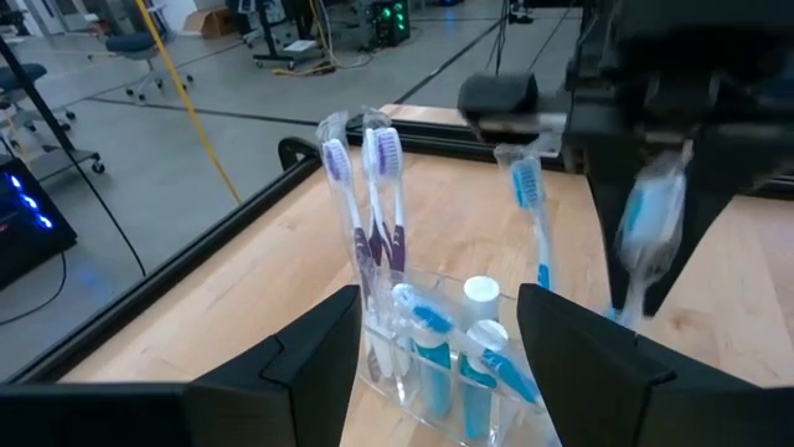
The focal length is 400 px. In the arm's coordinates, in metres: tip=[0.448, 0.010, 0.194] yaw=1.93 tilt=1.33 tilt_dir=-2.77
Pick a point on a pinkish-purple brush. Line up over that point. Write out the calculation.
Pinkish-purple brush: pixel (387, 154)
Spot straight below the gripper: below the image
Gap right in the image ~ -0.020 m
Gap up in the image ~ 0.157 m
Image right, in the arm's axes = (cos(yaw), sin(yaw)) = (cos(1.93), sin(1.93)) = (-0.352, 0.936)
Image up, in the arm's axes = (-sin(yaw), cos(yaw)) = (-0.936, -0.352)
Move = gap right * image right + gap up * image up = -0.020 * (-0.352, 0.936) + 0.157 * (-0.936, -0.352) = (-0.140, -0.074) m
Goal = tip + move = (0.448, 0.010) + (-0.140, -0.074) = (0.308, -0.064) m
Distance to move = sqrt((-0.140)**2 + (-0.074)**2) = 0.158 m
Already lined up (within 0.02 m)? 0.158 >= 0.02, so no
